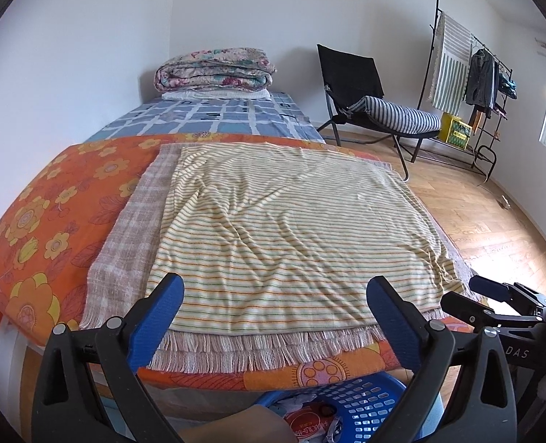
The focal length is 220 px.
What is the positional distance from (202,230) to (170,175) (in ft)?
0.608

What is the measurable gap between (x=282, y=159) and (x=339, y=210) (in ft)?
0.666

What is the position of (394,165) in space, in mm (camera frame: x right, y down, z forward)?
(895, -409, 1445)

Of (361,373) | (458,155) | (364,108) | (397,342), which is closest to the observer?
(397,342)

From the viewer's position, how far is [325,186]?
0.454 meters

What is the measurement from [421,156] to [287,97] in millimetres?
1365

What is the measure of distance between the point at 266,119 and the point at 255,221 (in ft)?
2.201

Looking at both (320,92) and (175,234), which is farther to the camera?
(320,92)

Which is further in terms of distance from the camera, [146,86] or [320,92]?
[320,92]

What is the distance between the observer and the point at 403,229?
1.278 ft

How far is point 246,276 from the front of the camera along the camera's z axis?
0.270 meters

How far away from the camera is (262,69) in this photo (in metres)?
1.095

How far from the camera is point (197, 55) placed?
0.985 m

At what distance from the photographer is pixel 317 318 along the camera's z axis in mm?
241

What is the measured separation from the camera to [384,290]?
0.092 m

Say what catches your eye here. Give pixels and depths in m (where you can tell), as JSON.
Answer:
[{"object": "fringed plaid blanket", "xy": [127, 245], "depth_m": 0.278}, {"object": "striped yellow cloth", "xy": [287, 231], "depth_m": 0.335}, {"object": "blue perforated basket", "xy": [367, 409]}, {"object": "clothes rack", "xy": [483, 78]}, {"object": "black chair", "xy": [350, 74], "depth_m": 1.357}, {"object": "orange floral cover", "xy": [47, 216]}]

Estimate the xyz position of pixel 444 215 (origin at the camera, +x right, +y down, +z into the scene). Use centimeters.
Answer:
(100.1, -2.5, 103.1)

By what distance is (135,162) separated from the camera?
469 mm
